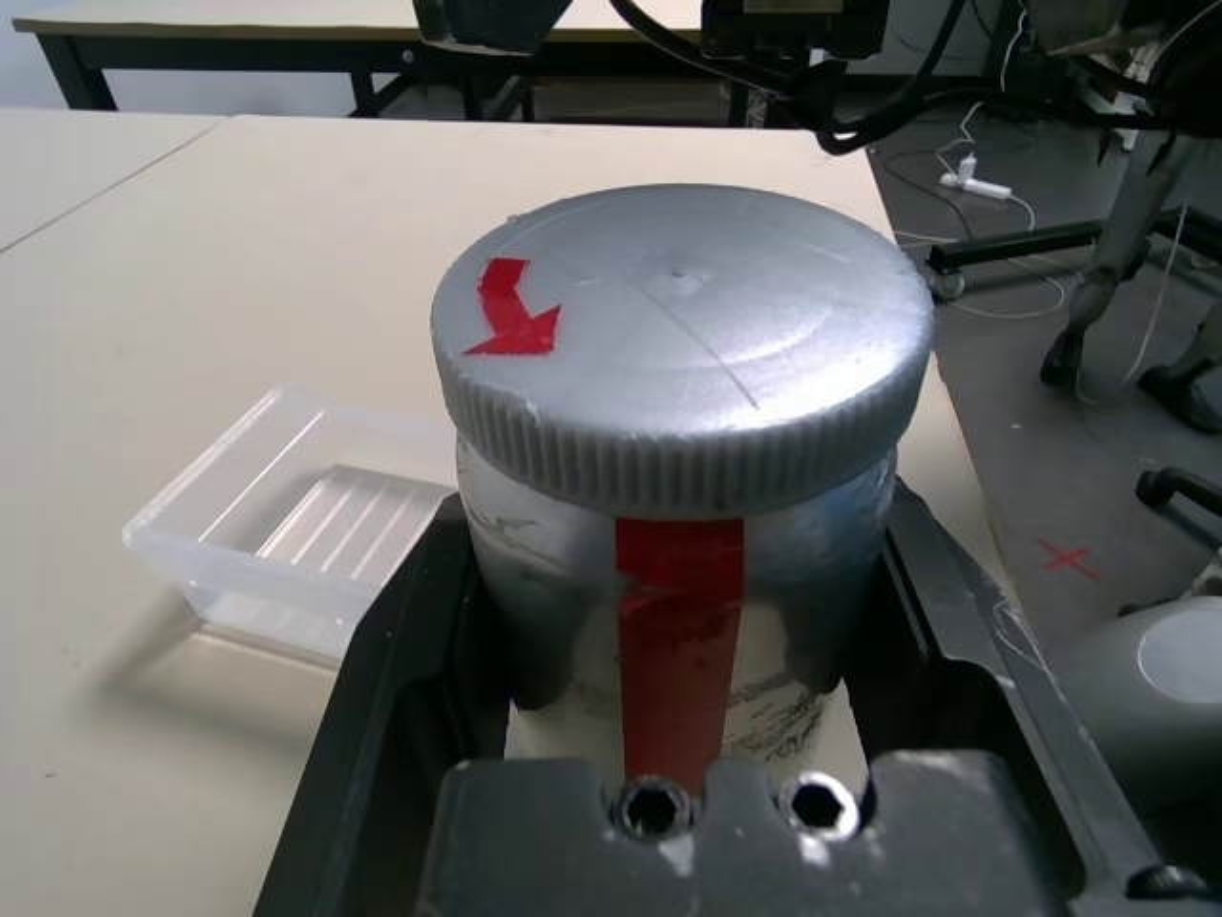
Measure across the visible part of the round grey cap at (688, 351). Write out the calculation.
Physical span ~ 5.0 cm
Opposite edges: (436, 351), (928, 351)
Span in pixels = 928 - 436 = 492 px
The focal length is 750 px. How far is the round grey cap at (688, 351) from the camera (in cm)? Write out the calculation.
Distance = focal length * physical span / span in pixels = 750 * 5.0 / 492 = 7.6 cm
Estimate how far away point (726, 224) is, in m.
0.094
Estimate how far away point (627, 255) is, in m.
0.089
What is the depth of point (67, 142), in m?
0.632
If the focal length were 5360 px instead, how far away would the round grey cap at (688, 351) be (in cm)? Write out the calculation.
Distance = focal length * physical span / span in pixels = 5360 * 5.0 / 492 = 54.5 cm
